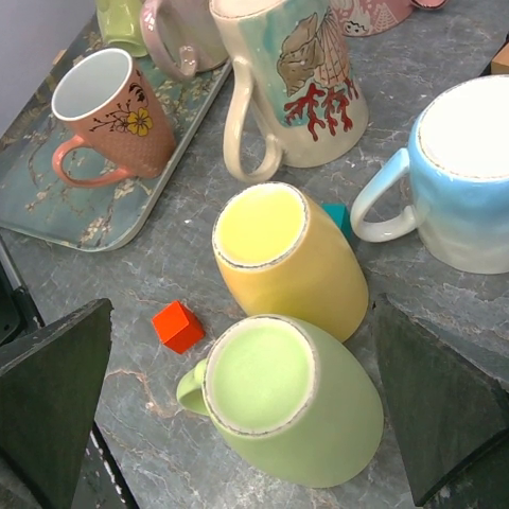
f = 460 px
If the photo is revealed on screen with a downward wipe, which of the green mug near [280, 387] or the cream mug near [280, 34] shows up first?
the cream mug
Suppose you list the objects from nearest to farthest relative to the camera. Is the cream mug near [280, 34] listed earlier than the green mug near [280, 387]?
no
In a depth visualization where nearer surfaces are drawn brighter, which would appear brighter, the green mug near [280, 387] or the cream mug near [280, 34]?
the green mug
